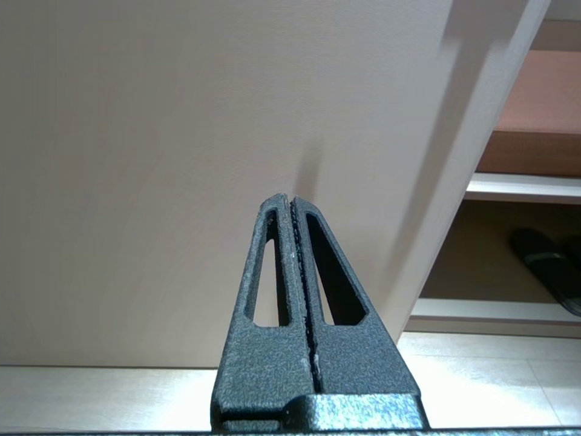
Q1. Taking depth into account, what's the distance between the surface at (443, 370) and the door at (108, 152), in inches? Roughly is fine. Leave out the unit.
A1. 32

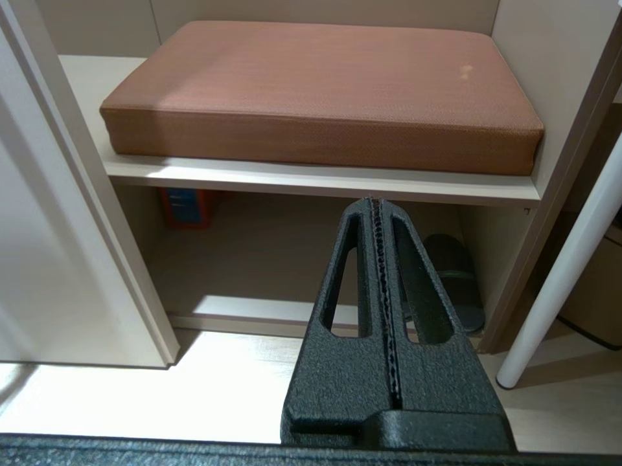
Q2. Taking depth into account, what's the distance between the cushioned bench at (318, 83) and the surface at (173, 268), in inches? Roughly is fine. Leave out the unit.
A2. 22

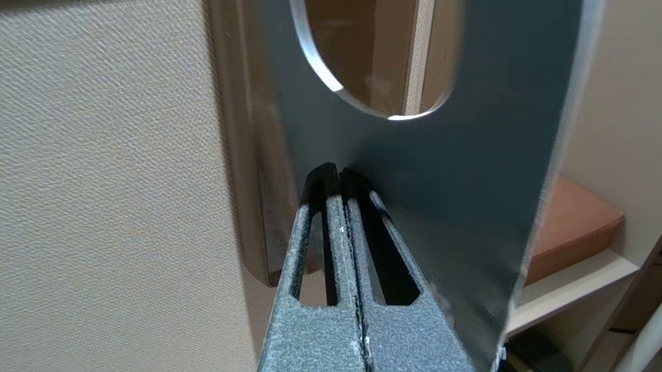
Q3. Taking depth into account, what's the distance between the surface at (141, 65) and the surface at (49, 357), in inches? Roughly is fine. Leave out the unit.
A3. 5

